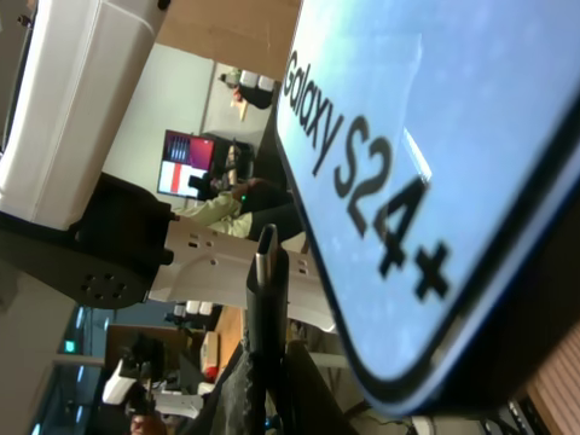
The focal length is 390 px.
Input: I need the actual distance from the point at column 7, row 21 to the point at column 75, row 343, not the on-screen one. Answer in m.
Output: 3.182 m
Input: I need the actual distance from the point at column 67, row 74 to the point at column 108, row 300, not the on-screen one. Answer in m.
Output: 0.176 m
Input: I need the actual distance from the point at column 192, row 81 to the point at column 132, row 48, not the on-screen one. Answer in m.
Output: 3.349 m
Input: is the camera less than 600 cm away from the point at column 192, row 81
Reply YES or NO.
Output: YES
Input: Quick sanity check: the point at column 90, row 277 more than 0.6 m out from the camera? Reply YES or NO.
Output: NO
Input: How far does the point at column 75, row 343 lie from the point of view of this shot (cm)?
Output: 421.2 cm
